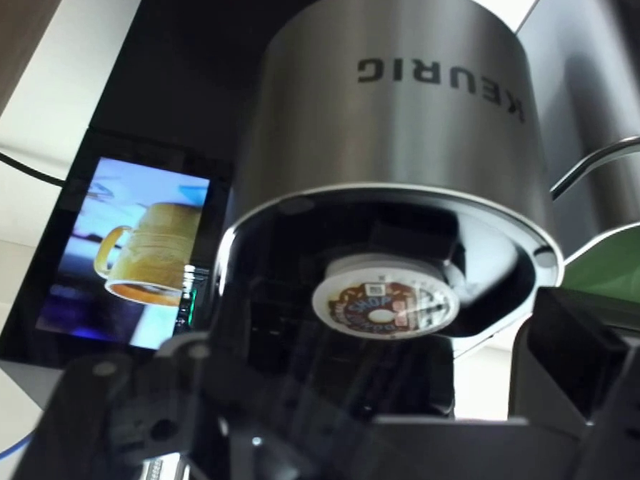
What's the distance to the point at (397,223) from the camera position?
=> I'd say 16.5 centimetres.
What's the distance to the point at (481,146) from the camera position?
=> I'd say 15.6 centimetres.
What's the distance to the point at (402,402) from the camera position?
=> I'd say 23.6 centimetres.
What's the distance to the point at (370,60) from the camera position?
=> I'd say 16.8 centimetres.
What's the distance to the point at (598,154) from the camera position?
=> I'd say 30.8 centimetres.
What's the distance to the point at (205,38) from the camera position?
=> I'd say 31.2 centimetres.
